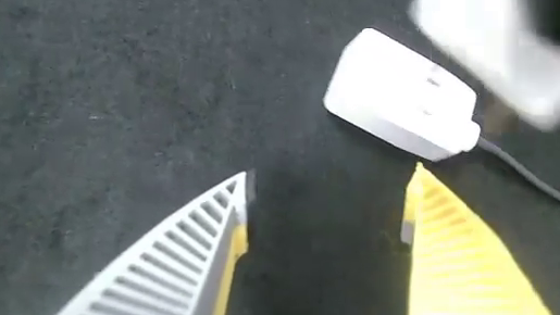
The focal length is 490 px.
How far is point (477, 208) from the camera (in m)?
0.186
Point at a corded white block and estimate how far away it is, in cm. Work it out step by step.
Position in the image: (401, 95)
Endpoints: (338, 63), (478, 137)
Span in the image = √((478 − 338)² + (137 − 63)²) = 158 px
True span ≈ 5.8 cm
Distance from the camera = focal length × true span ÷ span in the image = 490 × 5.8 ÷ 158 = 18.0 cm
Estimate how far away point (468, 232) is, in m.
0.099
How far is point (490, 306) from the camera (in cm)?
8.1
